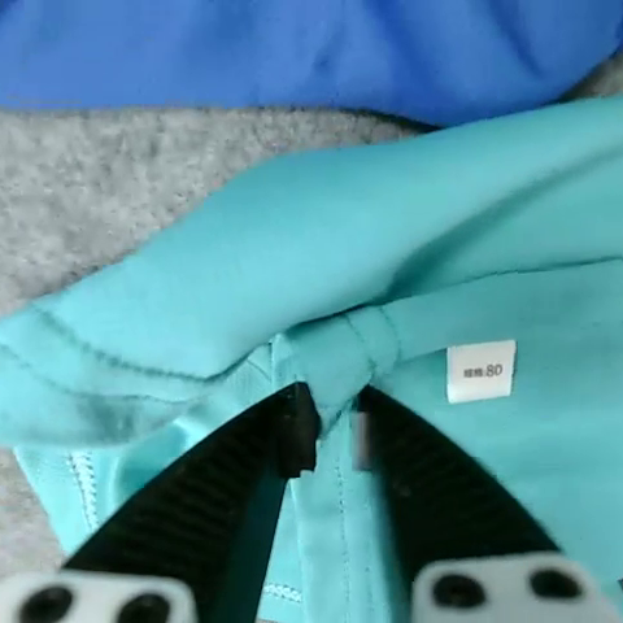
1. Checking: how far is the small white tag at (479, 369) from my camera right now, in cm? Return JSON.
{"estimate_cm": 14.9}
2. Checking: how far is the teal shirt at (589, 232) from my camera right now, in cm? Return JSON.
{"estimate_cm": 13.6}
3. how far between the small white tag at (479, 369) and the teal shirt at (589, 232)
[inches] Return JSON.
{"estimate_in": 1.6}
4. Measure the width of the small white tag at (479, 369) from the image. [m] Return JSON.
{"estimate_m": 0.016}
